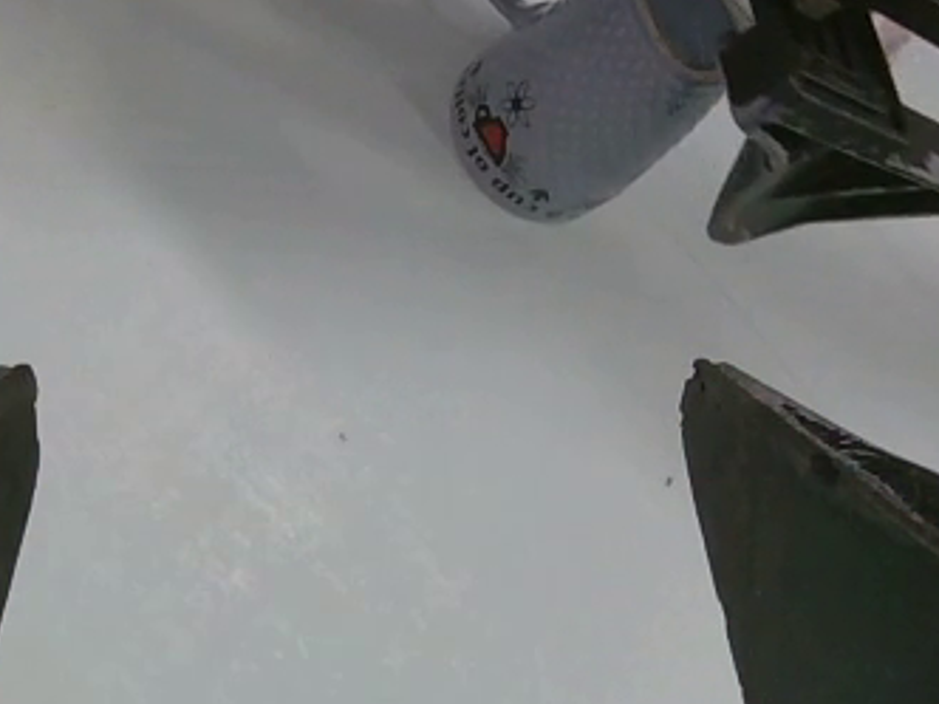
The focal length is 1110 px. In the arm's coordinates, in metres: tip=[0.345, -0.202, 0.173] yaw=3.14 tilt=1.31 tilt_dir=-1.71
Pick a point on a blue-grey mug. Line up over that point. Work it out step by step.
Blue-grey mug: pixel (606, 74)
Going straight down, the gripper lands at: (93, 553)
Gap right in the image: about 0.128 m
Gap up in the image: about 0.140 m
Image right, in the arm's axes = (cos(yaw), sin(yaw)) = (cos(3.14), sin(3.14)) = (-1.000, 0.002)
Image up, in the arm's axes = (-sin(yaw), cos(yaw)) = (-0.002, -1.000)
Move = gap right * image right + gap up * image up = 0.128 * (-1.000, 0.002) + 0.140 * (-0.002, -1.000) = (-0.128, -0.140) m
Target = tip + move = (0.345, -0.202) + (-0.128, -0.140) = (0.217, -0.342) m
Distance to move = sqrt((-0.128)^2 + (-0.140)^2) = 0.190 m
Lined up already (within 0.02 m)? 0.190 >= 0.02, so no
